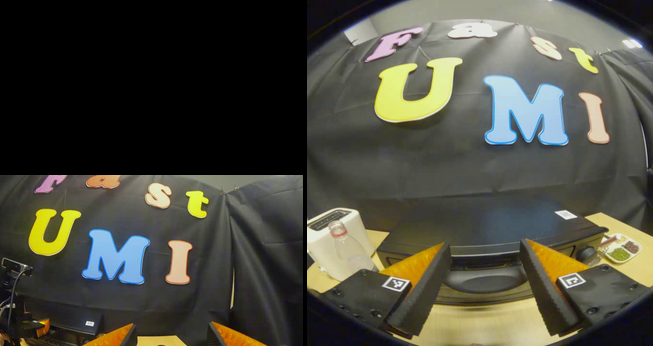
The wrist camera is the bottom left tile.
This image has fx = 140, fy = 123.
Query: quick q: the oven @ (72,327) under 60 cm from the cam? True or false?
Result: True
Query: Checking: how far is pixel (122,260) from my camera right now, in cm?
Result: 74.3 cm
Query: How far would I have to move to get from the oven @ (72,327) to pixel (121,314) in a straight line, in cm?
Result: 36.9 cm
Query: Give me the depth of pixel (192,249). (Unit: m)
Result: 0.851 m
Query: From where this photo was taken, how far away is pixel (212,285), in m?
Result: 0.820 m
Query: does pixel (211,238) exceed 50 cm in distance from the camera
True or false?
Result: True
